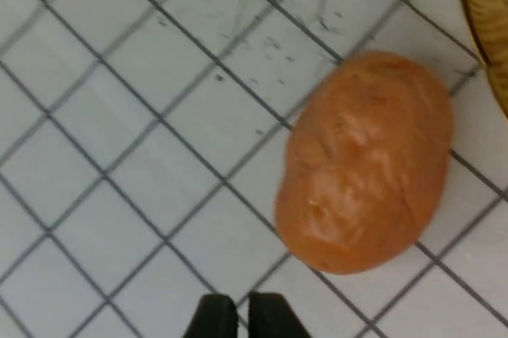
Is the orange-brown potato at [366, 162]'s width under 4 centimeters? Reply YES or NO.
NO
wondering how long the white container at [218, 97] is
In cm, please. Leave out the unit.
not found
